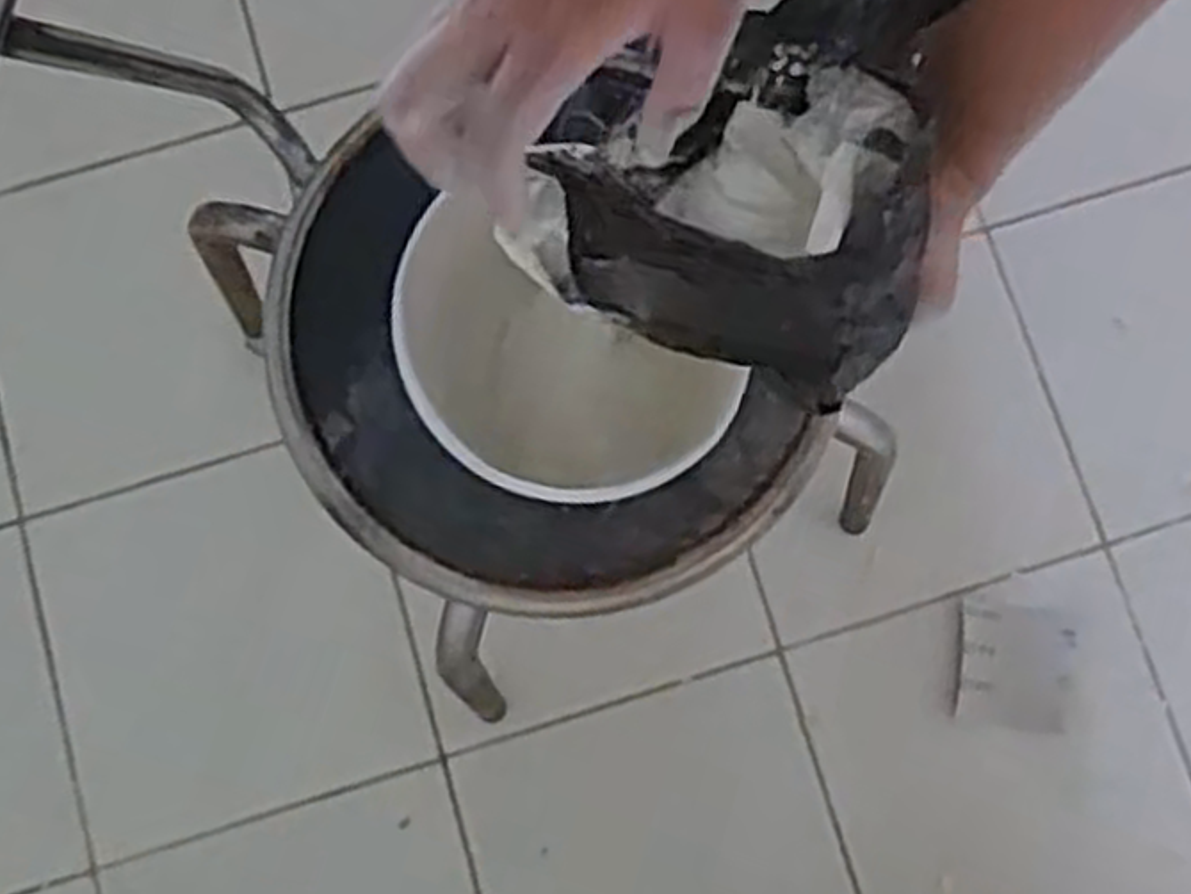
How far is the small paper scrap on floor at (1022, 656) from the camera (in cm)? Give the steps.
Edges: (1014, 601), (1014, 731)
Physical size ≈ 11.4 cm
Size in the image = 731 - 601 = 130 px
Focal length ≈ 1340 px
Distance = focal length × physical size / size in the image = 1340 × 11.4 / 130 = 117.5 cm
